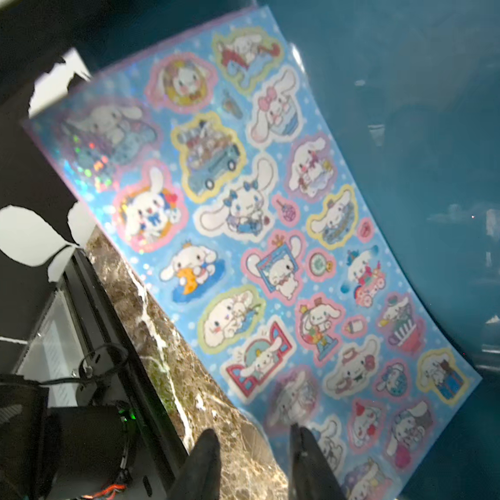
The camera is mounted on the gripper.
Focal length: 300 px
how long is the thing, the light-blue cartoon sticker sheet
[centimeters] About 17.5 cm, I think.
